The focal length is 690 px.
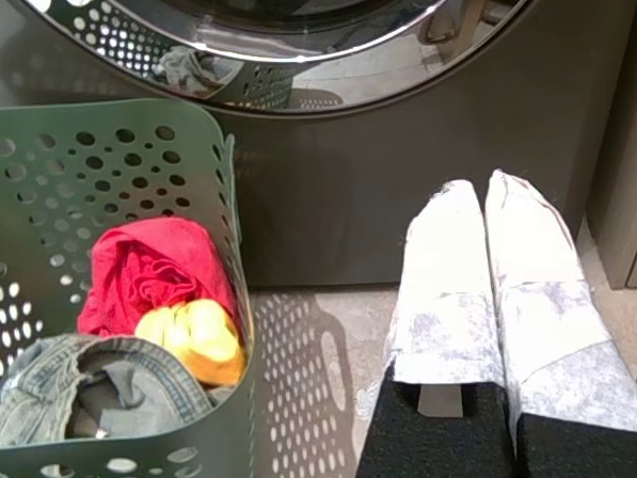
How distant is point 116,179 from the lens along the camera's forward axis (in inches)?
29.30

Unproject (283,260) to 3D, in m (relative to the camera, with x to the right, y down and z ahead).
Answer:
(-0.041, 0.025, 0.854)

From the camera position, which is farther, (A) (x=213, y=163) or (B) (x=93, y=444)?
(A) (x=213, y=163)

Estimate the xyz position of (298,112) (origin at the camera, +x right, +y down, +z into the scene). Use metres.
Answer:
(-0.019, -0.123, 0.672)

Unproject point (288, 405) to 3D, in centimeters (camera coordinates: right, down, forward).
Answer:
(-3.2, 18.7, 79.2)

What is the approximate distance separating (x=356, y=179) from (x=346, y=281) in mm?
171

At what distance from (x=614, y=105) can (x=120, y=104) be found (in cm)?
53.0

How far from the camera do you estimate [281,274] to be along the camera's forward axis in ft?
2.871

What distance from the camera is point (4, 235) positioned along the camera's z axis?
2.454 feet

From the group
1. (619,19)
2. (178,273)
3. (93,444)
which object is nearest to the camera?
(93,444)

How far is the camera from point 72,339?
2.227 ft

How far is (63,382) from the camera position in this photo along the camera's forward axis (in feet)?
2.027

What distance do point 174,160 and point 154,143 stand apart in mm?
27

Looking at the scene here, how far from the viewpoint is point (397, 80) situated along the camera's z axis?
2.107 ft

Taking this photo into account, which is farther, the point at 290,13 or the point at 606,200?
the point at 606,200

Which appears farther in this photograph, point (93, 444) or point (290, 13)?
point (290, 13)

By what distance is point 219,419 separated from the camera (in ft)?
1.519

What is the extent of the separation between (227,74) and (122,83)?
106 millimetres

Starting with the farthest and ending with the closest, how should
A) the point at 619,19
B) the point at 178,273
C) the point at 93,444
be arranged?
the point at 178,273 > the point at 619,19 > the point at 93,444

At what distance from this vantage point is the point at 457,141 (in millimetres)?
706

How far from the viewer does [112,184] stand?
0.747m

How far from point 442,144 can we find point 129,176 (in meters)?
0.324

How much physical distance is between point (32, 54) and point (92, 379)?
30.1cm
